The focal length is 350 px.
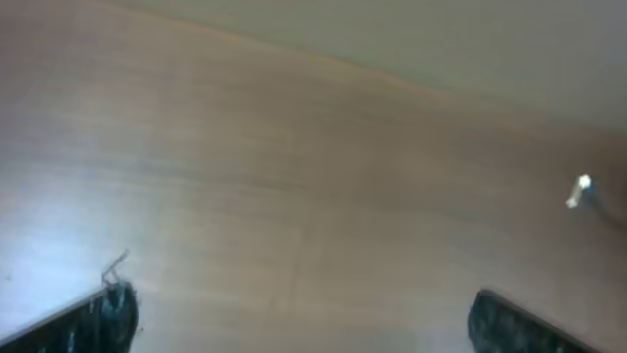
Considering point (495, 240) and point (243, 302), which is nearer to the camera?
point (243, 302)

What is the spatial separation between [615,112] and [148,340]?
2.524 feet

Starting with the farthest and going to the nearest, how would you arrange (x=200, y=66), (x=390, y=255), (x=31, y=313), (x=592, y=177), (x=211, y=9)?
(x=592, y=177), (x=200, y=66), (x=211, y=9), (x=390, y=255), (x=31, y=313)

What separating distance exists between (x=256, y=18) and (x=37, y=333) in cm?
49.2

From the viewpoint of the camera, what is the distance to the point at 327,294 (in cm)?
40.4

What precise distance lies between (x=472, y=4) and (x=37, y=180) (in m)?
0.560

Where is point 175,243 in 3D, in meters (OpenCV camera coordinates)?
(-0.155, 0.076, 0.388)

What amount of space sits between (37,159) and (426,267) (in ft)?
1.598

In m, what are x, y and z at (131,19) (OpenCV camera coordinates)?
(-0.266, -0.229, 0.504)

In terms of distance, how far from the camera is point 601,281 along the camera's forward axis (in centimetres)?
51.1

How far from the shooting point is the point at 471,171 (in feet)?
1.793

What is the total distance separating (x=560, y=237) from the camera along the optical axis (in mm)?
531

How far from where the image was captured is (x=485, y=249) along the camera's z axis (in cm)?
48.7

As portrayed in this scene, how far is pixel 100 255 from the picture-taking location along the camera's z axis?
0.363m

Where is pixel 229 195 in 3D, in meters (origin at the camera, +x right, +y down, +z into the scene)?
(-0.104, 0.023, 0.430)

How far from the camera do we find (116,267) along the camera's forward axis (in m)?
0.362

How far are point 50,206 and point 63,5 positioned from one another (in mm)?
312

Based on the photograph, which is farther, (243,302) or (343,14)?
(343,14)

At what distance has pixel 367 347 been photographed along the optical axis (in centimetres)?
38.8

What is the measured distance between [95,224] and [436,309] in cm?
41.0

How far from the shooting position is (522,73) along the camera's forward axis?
0.535m

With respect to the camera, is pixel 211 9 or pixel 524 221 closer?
pixel 211 9

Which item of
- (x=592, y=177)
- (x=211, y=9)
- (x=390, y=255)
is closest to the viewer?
(x=390, y=255)
